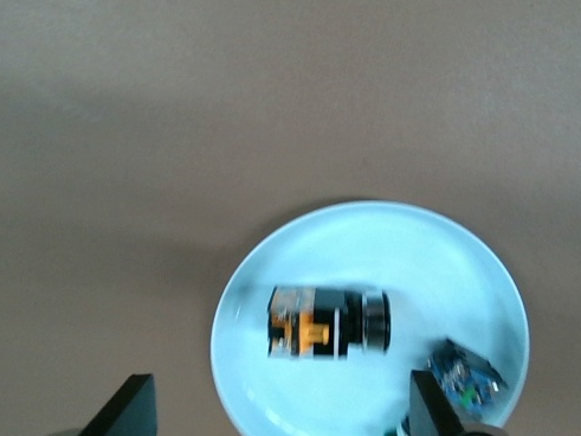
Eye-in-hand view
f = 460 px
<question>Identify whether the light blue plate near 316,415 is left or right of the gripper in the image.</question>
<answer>Right, judging by the image.</answer>
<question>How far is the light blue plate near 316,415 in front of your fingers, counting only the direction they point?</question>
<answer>0.122 meters or so.</answer>
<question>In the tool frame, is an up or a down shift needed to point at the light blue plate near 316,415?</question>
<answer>You'd move down.</answer>
